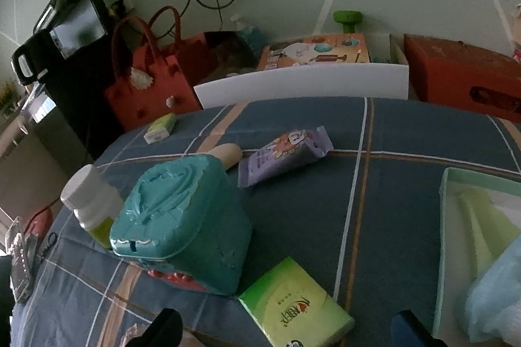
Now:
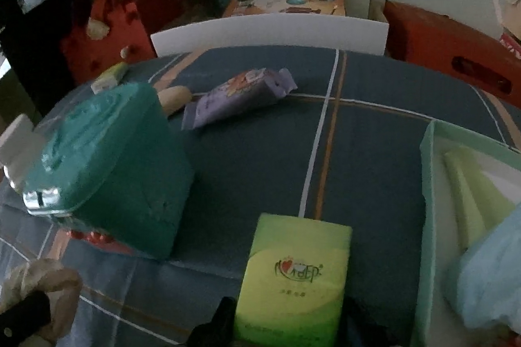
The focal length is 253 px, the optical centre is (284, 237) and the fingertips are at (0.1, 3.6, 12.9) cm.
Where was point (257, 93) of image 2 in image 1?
[300, 155]
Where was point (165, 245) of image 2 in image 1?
[232, 284]
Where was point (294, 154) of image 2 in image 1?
[334, 207]
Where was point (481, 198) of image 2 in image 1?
[492, 230]
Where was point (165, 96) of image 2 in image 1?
[220, 154]
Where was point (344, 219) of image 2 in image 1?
[375, 260]
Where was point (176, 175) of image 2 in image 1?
[240, 230]
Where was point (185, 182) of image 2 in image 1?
[246, 234]
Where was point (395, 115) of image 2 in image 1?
[418, 162]
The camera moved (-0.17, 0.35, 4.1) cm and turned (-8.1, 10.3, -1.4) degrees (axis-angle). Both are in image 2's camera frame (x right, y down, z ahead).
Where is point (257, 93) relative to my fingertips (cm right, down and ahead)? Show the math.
Same point in image 1: (300, 155)
Lens distortion: too large to triangulate
Depth ≈ 17.2 cm
Right of the camera ≈ -2.1 cm
Down from the camera ≈ -11.2 cm
From the fingertips = (right, down, depth) − fingertips = (-2.1, -11.2, 17.2) − (0.1, 3.6, 12.9) = (-2.2, -14.8, 4.3) cm
Would the fingertips close on that exact spot? no
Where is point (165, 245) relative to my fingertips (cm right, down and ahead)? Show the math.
Same point in image 1: (232, 284)
Lens distortion: too large to triangulate
Depth ≈ 13.6 cm
Right of the camera ≈ -7.0 cm
Down from the camera ≈ 0.5 cm
From the fingertips = (right, down, depth) − fingertips = (-7.0, 0.5, 13.6) − (0.1, 3.6, 12.9) = (-7.1, -3.1, 0.7) cm
Would the fingertips close on that exact spot? no
